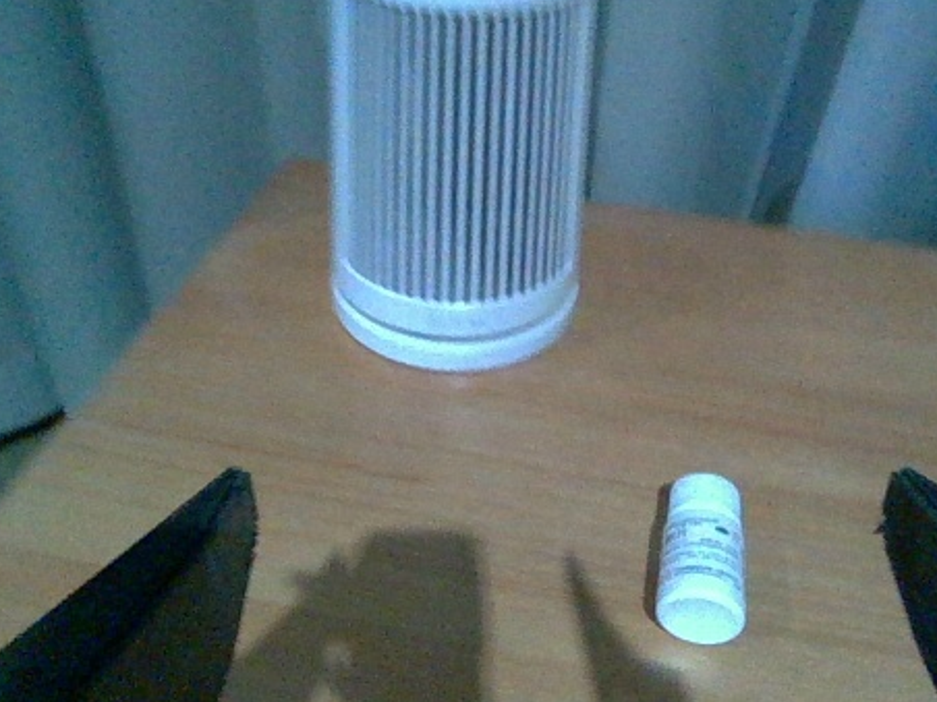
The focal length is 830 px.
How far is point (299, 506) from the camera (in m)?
0.319
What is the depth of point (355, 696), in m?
0.261
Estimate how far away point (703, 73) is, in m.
0.508
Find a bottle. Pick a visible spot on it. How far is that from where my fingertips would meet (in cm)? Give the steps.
Where the fingertips would meet: pixel (563, 501), depth: about 10.0 cm
Bottle: pixel (701, 564), depth: about 27.6 cm
Ahead = object depth - fingertip depth = 27.6 - 10.0 = 17.6 cm
Right of the fingertips: about 6.0 cm
Down from the fingertips: about 6.1 cm
Total distance = sqrt(ahead^2 + right^2 + down^2) = sqrt(17.6^2 + 6.0^2 + 6.1^2) = 19.6 cm
